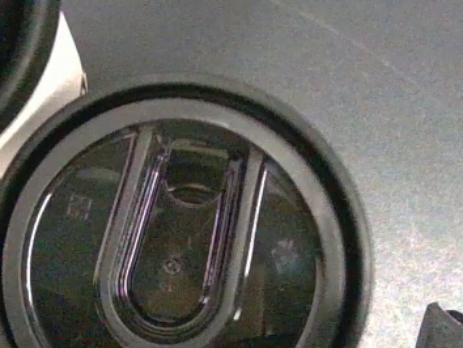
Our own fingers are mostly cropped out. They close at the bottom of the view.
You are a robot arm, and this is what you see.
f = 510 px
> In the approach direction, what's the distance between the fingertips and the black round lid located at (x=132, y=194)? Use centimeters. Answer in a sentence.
The along-axis distance from the fingertips to the black round lid located at (x=132, y=194) works out to 2.0 cm.
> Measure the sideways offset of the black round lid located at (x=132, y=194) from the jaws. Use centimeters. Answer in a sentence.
The lateral move that lines the hand up with the black round lid located at (x=132, y=194) is 1.1 cm left.
